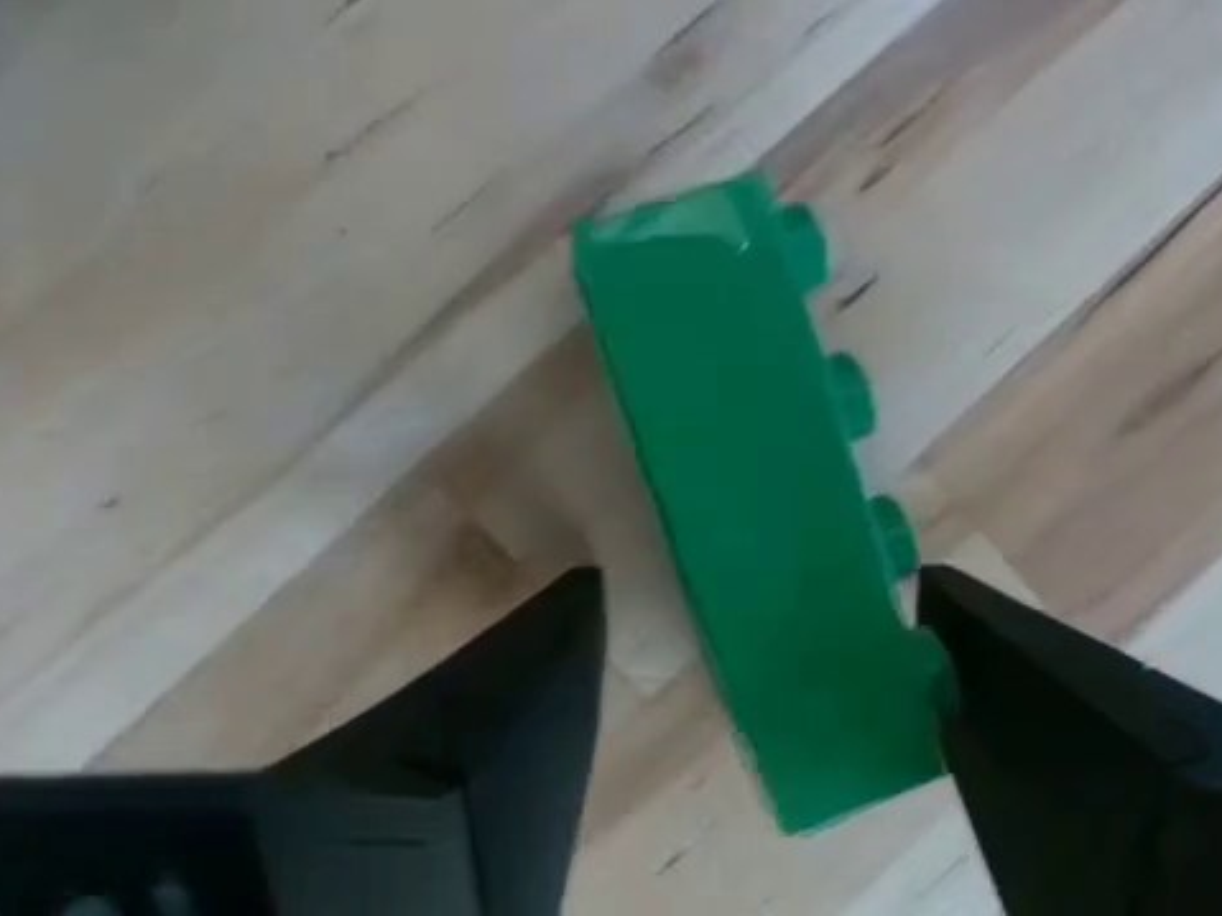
Question: How wide is the green block, so I know how far to open the claw? Roughly is fine.
Answer: 2 centimeters

Question: From this vantage point, how far off is the green block? Roughly is fine.
Answer: 8 centimeters

Question: I'd like the real length of the green block, please. Roughly is fine.
Answer: 7 centimeters

